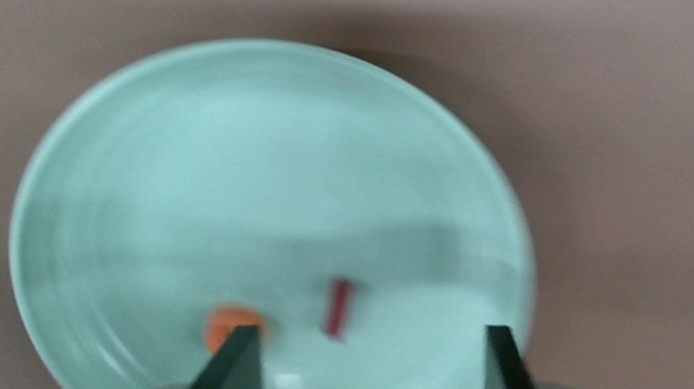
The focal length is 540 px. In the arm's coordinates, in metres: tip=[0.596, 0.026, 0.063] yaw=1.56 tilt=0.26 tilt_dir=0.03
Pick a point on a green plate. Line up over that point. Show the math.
Green plate: at (166, 155)
Where the gripper would land: (379, 243)
Gap right in the picture: about -0.081 m
Gap up in the picture: about 0.041 m
Picture right, in the arm's axes = (cos(yaw), sin(yaw)) = (cos(1.56), sin(1.56)) = (0.011, 1.000)
Picture up, in the arm's axes = (-sin(yaw), cos(yaw)) = (-1.000, 0.011)
Move = gap right * picture right + gap up * picture up = -0.081 * (0.011, 1.000) + 0.041 * (-1.000, 0.011) = (-0.042, -0.081) m
Target = tip + move = (0.596, 0.026) + (-0.042, -0.081) = (0.554, -0.055) m
Distance to move = sqrt((-0.042)^2 + (-0.081)^2) = 0.091 m
Lined up before moving (within 0.02 m)? 0.091 >= 0.02, so no
